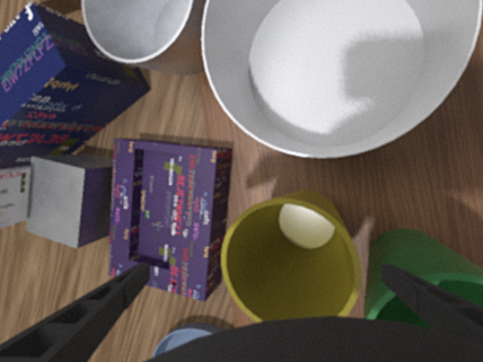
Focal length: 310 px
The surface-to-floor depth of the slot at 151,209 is 0.5 inches.
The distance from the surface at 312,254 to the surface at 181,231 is 4.3 inches.
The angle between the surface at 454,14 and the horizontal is 88°.
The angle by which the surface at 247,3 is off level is 87°.
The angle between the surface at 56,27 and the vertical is 0°.
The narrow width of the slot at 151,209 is 1.6 inches.
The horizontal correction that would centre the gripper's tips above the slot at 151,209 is 4.8 inches.
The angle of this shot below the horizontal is 71°.
